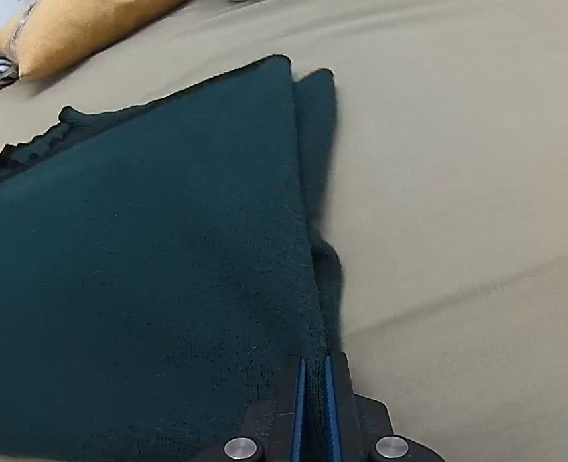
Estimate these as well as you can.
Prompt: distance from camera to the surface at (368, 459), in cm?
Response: Approximately 7.0 cm.

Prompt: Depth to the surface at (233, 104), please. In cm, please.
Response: Approximately 23.4 cm.

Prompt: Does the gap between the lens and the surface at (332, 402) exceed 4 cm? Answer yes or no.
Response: Yes.

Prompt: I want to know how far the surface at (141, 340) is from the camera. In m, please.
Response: Approximately 0.148 m.

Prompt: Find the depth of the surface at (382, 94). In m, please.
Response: Approximately 0.217 m.

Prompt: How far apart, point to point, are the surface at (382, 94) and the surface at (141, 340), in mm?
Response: Approximately 175 mm.

